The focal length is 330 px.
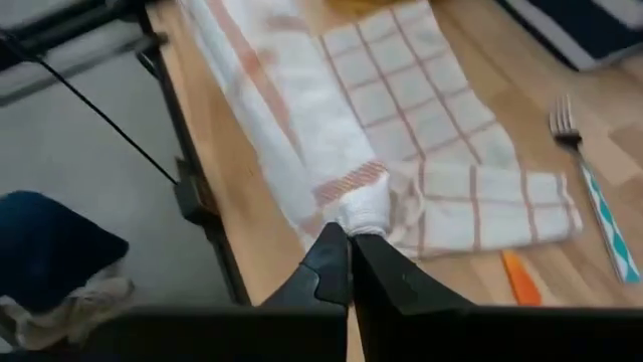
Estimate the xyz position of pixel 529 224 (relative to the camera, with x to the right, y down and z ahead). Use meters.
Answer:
(0.224, 0.048, 0.343)

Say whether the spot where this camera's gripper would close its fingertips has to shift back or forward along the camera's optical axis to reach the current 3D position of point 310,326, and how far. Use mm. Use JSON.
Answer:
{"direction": "back", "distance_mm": 76}

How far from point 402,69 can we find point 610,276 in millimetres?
326

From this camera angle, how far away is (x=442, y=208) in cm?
36.5

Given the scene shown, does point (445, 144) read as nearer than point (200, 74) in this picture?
Yes

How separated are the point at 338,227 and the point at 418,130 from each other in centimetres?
34.3

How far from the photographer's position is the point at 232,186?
1.372 ft

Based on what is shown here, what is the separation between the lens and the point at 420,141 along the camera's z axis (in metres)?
0.401

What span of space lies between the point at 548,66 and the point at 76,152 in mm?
1623

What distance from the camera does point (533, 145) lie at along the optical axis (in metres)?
0.376

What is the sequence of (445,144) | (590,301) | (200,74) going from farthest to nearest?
(200,74) → (445,144) → (590,301)

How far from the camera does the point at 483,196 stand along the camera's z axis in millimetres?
363

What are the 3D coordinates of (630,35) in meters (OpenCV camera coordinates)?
(0.384, -0.177, 0.398)

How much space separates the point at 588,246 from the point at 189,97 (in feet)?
1.744

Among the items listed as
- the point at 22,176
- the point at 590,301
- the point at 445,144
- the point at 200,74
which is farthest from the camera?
the point at 22,176

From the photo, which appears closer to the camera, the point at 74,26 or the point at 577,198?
the point at 577,198

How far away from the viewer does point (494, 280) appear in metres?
0.329

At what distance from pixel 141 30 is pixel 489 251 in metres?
0.634

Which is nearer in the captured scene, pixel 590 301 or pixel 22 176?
pixel 590 301

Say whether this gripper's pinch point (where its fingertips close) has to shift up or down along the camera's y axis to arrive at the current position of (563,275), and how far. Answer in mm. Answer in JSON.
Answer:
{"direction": "down", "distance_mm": 77}

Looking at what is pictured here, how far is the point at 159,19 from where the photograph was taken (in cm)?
56.4

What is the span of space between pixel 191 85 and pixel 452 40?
1.273 feet

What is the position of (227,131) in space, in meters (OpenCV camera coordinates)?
(-0.128, -0.067, 0.452)

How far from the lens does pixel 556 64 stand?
0.413 metres

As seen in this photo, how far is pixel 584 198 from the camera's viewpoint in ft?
1.133

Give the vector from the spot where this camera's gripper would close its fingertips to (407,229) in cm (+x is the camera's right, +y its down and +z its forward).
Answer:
(8.8, 3.7, 25.3)

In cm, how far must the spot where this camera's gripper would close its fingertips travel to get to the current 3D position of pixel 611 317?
7.8
